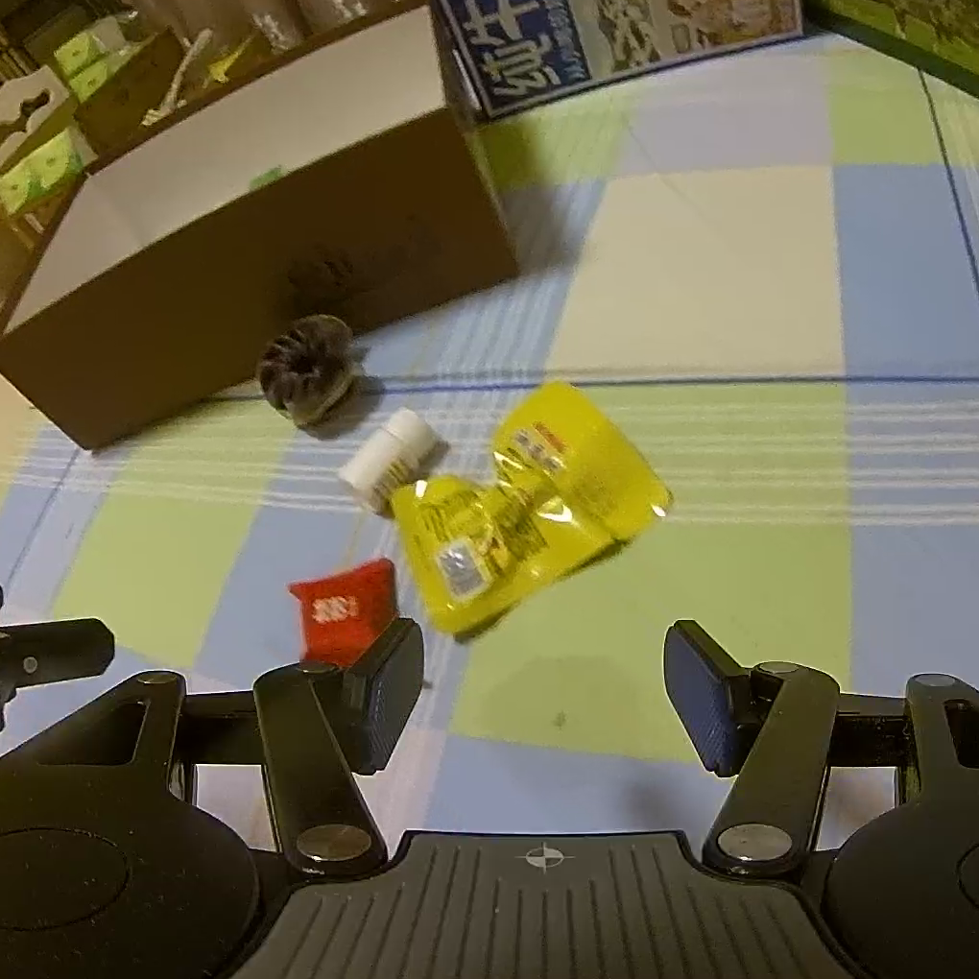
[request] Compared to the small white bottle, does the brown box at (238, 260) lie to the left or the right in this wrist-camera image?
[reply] left
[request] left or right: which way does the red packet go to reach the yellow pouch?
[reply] right
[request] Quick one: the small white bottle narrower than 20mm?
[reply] no
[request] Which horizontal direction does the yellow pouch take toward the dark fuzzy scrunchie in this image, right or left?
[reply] left
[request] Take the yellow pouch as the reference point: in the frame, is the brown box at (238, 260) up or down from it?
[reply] up
